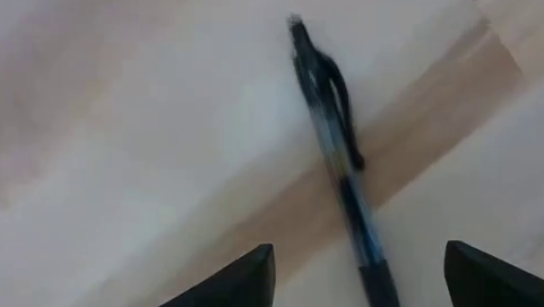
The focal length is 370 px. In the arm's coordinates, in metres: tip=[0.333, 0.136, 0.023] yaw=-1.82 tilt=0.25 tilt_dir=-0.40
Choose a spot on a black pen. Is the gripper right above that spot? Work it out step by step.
Black pen: pixel (344, 192)
Spot straight below the gripper: (349, 238)
Error right in the picture ≈ -0.003 m
Error up in the picture ≈ 0.018 m
Picture right, in the arm's axes = (cos(yaw), sin(yaw)) = (cos(-1.82), sin(-1.82)) = (-0.247, -0.969)
Picture up, in the arm's axes = (-sin(yaw), cos(yaw)) = (0.969, -0.247)
Move = error right × picture right + error up × picture up = -0.003 × (-0.247, -0.969) + 0.018 × (0.969, -0.247) = (0.018, -0.002) m
Goal = tip + move = (0.333, 0.136) + (0.018, -0.002) = (0.351, 0.134) m
Distance to move = √(0.018² + (-0.002)²) = 0.018 m
Lined up (within 0.02 m)? 0.018 < 0.02, so yes
